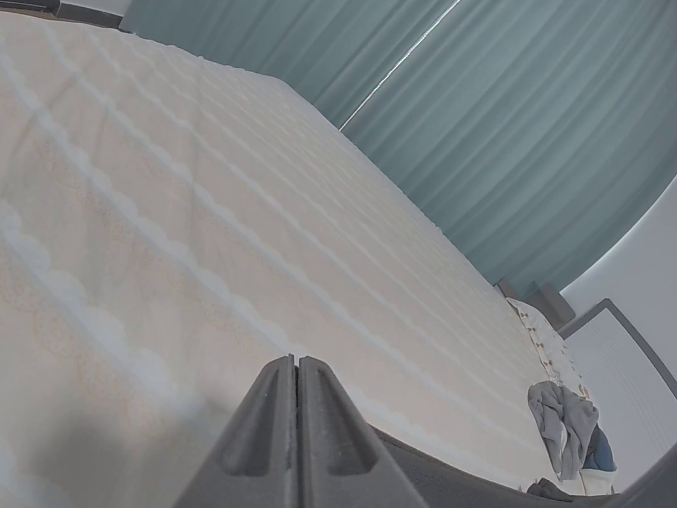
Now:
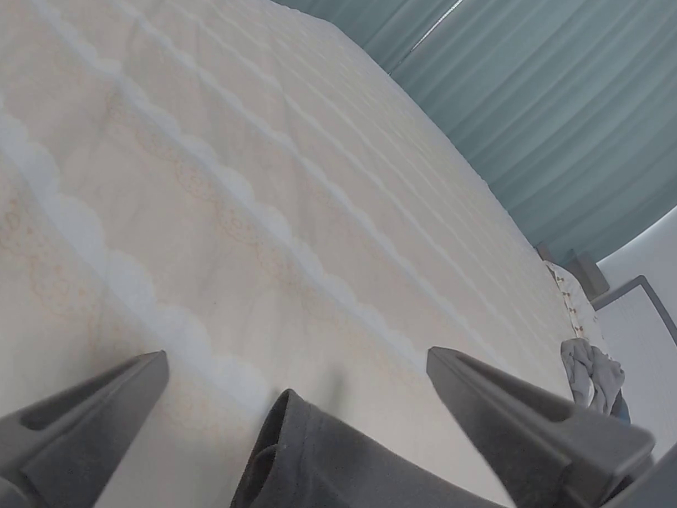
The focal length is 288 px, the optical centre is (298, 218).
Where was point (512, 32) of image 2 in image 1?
[460, 78]
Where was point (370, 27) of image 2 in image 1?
[322, 81]
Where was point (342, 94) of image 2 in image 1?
[274, 166]
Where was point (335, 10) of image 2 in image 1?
[287, 65]
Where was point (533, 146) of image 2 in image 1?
[486, 187]
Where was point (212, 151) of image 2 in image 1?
[83, 286]
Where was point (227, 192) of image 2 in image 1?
[94, 337]
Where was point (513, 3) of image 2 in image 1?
[459, 50]
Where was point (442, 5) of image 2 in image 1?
[391, 56]
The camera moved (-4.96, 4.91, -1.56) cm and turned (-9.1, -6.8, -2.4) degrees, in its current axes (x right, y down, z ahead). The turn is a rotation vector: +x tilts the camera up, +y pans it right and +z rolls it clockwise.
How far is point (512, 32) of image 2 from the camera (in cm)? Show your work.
Match in image 1: (460, 78)
Lens distortion: too large to triangulate
Estimated depth ≈ 100.3 cm
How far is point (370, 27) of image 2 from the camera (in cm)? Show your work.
Match in image 1: (322, 81)
Lens distortion: too large to triangulate
Estimated depth ≈ 125.7 cm
